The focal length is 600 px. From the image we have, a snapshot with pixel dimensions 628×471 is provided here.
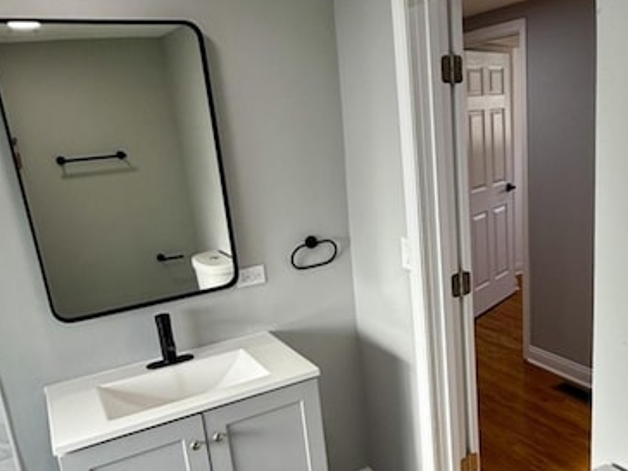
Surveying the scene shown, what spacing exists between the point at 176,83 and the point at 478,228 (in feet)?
9.27

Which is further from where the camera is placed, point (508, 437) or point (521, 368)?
point (521, 368)

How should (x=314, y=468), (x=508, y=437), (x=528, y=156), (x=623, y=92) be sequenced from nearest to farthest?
(x=623, y=92) → (x=314, y=468) → (x=508, y=437) → (x=528, y=156)

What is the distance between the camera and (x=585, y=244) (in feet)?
9.92

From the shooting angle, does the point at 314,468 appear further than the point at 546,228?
No

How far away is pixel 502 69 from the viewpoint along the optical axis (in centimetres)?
437

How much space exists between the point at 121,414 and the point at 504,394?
2157mm

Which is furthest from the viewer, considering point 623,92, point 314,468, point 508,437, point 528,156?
point 528,156

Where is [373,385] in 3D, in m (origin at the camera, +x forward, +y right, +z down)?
(2.41, 0.25, 0.62)

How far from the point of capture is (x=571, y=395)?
10.2 ft

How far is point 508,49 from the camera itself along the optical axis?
4.36 meters

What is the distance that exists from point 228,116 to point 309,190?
1.29 ft

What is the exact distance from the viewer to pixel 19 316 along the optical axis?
1.97 metres

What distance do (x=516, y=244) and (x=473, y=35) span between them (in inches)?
79.3

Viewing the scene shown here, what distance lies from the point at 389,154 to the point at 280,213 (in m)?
0.48

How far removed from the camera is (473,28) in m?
3.62

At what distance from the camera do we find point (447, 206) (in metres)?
1.91

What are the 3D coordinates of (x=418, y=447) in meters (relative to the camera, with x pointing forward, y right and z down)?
(2.16, 0.39, 0.80)

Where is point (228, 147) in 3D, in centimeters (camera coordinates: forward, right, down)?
(216, -29, -30)

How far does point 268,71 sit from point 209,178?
1.42ft

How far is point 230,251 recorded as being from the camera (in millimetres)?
2188

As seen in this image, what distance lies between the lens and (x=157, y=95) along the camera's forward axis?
6.85ft

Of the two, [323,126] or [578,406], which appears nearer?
[323,126]
